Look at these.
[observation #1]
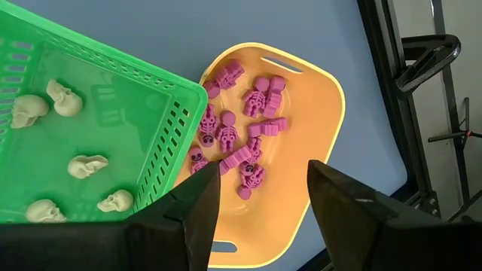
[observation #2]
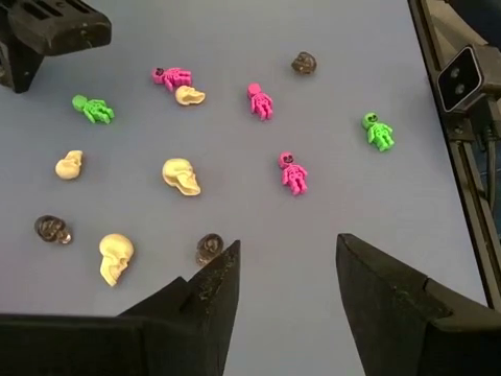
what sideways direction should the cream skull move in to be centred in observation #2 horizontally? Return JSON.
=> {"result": "right"}
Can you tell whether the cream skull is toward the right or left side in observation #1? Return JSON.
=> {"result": "left"}
